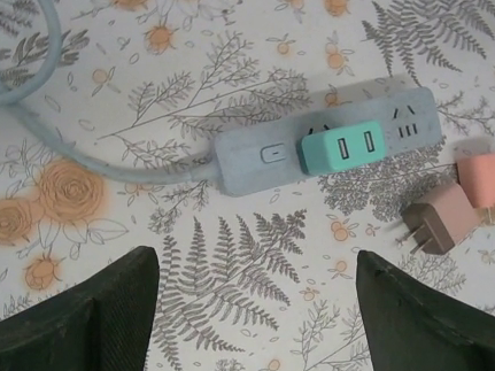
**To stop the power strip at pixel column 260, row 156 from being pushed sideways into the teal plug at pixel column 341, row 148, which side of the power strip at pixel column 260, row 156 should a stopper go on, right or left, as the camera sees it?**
right

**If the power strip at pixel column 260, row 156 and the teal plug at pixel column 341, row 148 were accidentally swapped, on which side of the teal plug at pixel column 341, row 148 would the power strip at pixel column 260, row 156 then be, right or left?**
right

